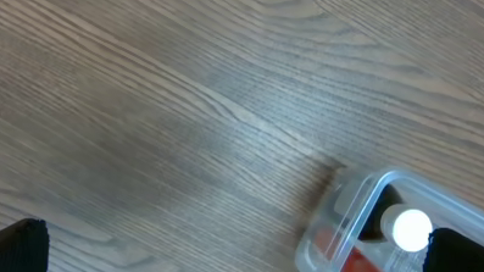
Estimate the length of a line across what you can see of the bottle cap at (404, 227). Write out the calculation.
Physical span ≈ 2.9 cm
Opposite edges: (398, 246), (412, 207)
Span in pixels = √((412 − 398)² + (246 − 207)²) = 41 px
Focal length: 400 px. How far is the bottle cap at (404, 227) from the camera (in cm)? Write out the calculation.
Distance from the camera = focal length × physical span / span in pixels = 400 × 2.9 / 41 = 28.3 cm
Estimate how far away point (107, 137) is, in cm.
36.1
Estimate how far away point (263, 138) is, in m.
0.380
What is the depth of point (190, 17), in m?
0.374
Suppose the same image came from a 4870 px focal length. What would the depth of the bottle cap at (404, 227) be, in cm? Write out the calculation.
Distance from the camera = focal length × physical span / span in pixels = 4870 × 2.9 / 41 = 344.5 cm
